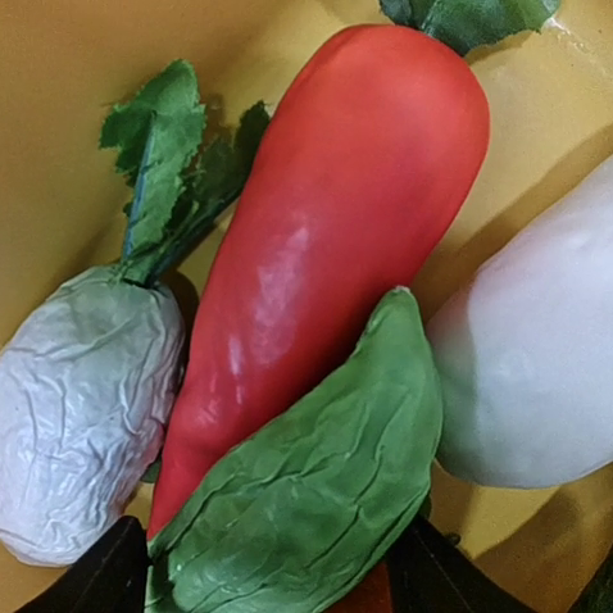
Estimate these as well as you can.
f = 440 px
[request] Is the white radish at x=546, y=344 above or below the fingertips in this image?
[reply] above
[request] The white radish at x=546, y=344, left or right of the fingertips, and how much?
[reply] 51 mm right
